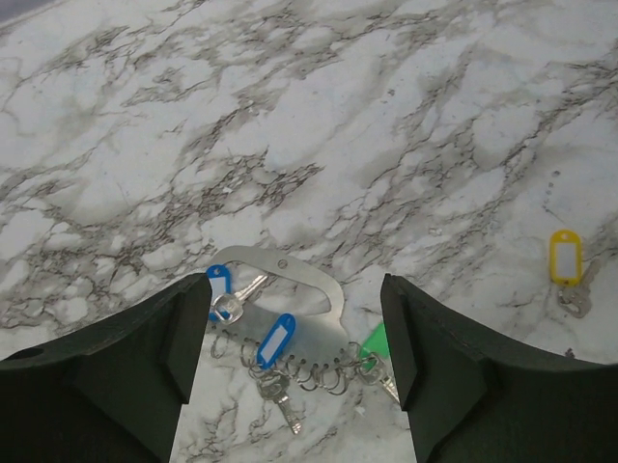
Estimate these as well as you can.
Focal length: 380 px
1. Moving the yellow-tagged key at [566, 257] the greatest distance sideways to touch a side border, which border, right or left, would it touch?
left
2. Pushing a blind up over this picture from the bottom, which disappears first: the yellow-tagged key at [566, 257] or the green-tagged key at [375, 341]?
the green-tagged key
3. From the camera's view, would pushing the yellow-tagged key at [566, 257] on its right side make it slide toward the green-tagged key at [375, 341]?
yes
